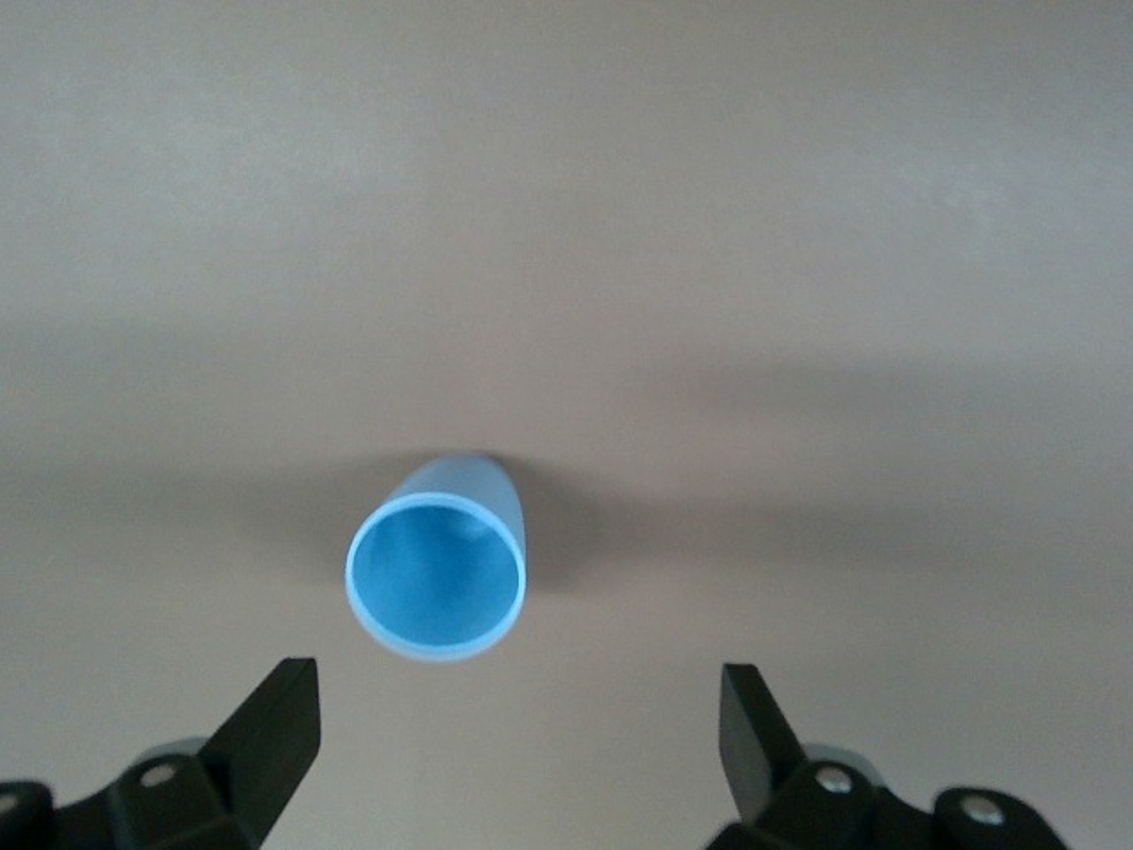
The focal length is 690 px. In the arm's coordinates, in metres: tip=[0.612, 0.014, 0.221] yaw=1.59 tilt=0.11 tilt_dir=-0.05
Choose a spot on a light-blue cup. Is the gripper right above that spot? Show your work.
Light-blue cup: at (438, 558)
Spot straight below the gripper: (550, 444)
Error right in the picture ≈ -0.063 m
Error up in the picture ≈ -0.060 m
Picture right, in the arm's axes = (cos(yaw), sin(yaw)) = (cos(1.59), sin(1.59)) = (-0.019, 1.000)
Picture up, in the arm's axes = (-sin(yaw), cos(yaw)) = (-1.000, -0.019)
Move = error right × picture right + error up × picture up = -0.063 × (-0.019, 1.000) + (-0.060) × (-1.000, -0.019) = (0.061, -0.062) m
New position = tip + move = (0.612, 0.014) + (0.061, -0.062) = (0.673, -0.048) m
Distance to move = √(0.061² + (-0.062)²) = 0.087 m
Lined up (within 0.02 m)? 0.087 ≥ 0.02, so no
